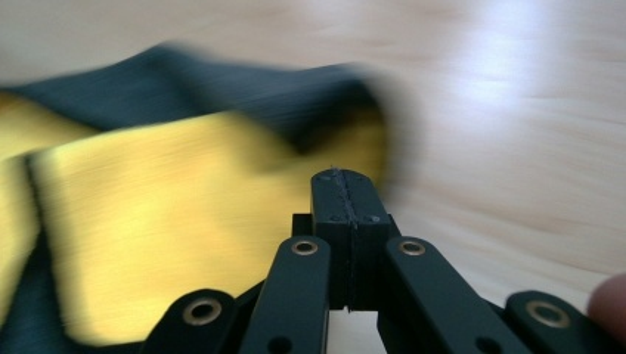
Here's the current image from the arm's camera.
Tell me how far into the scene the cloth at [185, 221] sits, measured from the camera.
172 mm
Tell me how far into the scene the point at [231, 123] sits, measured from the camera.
203 mm
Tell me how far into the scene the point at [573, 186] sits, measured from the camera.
176 mm
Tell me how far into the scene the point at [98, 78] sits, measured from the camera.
233 mm
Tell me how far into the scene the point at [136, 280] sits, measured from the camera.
153 mm
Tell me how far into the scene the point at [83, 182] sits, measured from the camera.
185 mm
